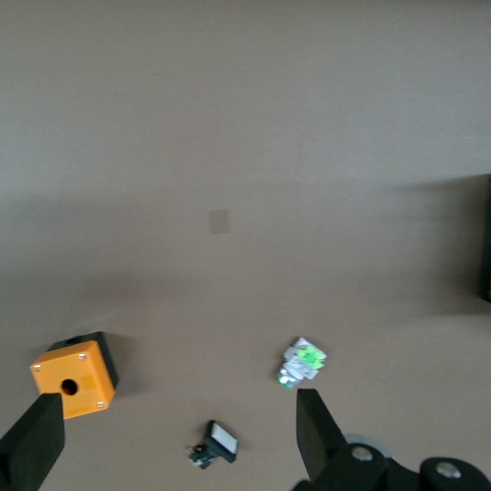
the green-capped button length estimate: 7 centimeters
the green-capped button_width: 5 centimeters
